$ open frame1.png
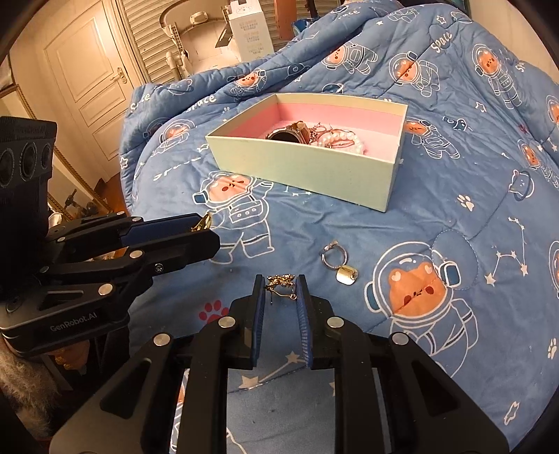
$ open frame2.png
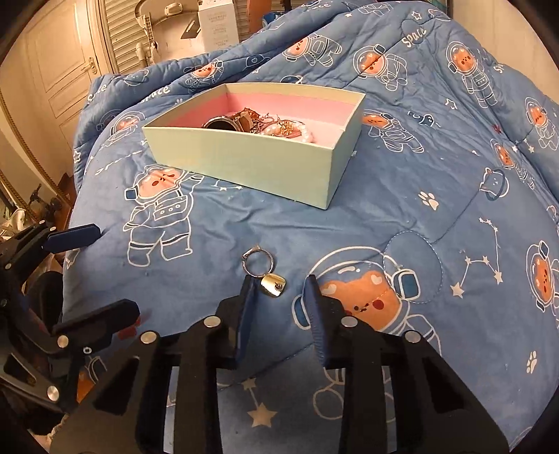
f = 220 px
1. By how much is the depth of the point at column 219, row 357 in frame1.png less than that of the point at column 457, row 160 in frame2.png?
12.6 centimeters
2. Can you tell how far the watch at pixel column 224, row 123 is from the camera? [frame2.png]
18.4 centimeters
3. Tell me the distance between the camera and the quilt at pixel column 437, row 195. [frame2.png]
15.7 centimeters
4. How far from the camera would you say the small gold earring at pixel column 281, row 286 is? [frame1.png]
13.8 centimeters
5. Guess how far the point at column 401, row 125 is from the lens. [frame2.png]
24.1 centimeters
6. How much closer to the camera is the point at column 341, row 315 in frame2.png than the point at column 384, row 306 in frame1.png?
3.9 centimeters
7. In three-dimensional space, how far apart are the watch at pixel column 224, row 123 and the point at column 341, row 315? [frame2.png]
18.7 centimeters
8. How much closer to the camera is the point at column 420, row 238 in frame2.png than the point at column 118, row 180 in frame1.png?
166.3 centimeters
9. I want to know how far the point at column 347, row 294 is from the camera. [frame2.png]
11.6 centimeters
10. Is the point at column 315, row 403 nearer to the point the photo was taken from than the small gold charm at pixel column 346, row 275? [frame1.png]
yes
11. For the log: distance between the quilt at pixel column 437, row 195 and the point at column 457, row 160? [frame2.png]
9.5 centimeters
